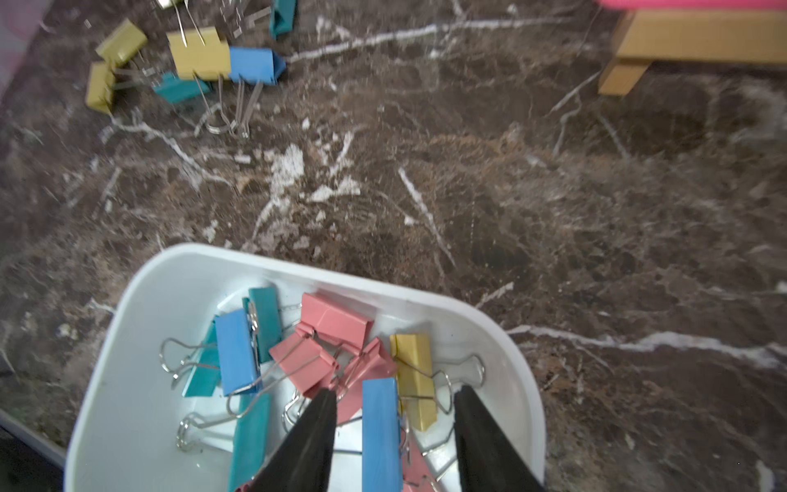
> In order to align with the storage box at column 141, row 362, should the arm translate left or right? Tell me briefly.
I'd say left.
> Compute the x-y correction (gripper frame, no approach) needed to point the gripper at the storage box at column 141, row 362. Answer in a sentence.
It's 6.5 inches to the left and 2.2 inches down in the gripper's frame.
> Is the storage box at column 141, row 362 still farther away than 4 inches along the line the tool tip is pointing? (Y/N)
N
